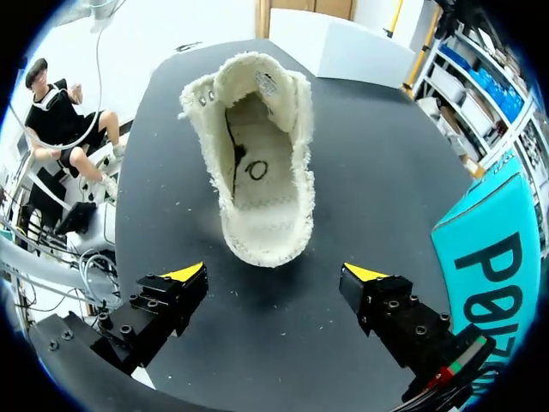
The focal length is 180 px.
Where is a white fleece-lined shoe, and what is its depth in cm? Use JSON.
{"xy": [268, 184], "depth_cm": 16.4}
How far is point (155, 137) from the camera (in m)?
0.214
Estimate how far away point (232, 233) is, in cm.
11.5
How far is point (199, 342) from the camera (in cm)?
11.6
